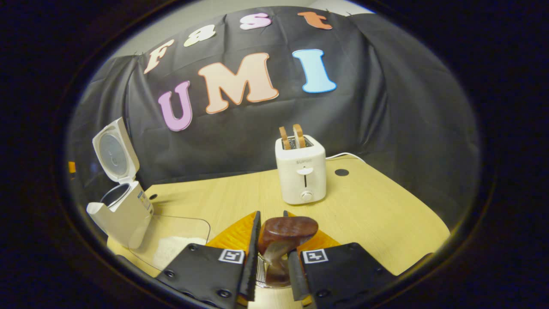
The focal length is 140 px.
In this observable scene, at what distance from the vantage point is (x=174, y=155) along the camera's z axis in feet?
2.200

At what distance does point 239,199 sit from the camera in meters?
0.428

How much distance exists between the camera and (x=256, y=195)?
43.8 centimetres

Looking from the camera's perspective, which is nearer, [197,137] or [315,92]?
[315,92]

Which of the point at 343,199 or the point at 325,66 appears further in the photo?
the point at 325,66

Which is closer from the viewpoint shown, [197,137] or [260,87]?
[260,87]

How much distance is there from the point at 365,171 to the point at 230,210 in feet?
1.671

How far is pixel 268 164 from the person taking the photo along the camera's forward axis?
0.711 meters

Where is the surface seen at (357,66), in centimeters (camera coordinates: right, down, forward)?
(46.9, -58.5, 49.5)

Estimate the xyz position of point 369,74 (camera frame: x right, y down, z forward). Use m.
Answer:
(0.562, -0.558, 0.512)

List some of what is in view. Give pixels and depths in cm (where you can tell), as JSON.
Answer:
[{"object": "wooden table", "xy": [377, 214], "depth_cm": 24.6}, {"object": "white toaster", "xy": [300, 171], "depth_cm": 30.9}, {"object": "wire chopstick holder", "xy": [260, 273]}, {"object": "dark wooden spoon", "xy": [288, 227]}, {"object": "cooker", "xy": [125, 211]}]

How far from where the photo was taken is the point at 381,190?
0.323 meters

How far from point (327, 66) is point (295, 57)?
0.571 feet

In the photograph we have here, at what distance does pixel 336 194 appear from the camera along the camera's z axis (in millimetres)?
371

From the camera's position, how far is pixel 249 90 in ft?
1.878

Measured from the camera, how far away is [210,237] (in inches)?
10.54

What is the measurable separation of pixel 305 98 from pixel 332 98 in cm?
13.5

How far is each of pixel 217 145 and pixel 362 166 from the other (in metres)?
0.697
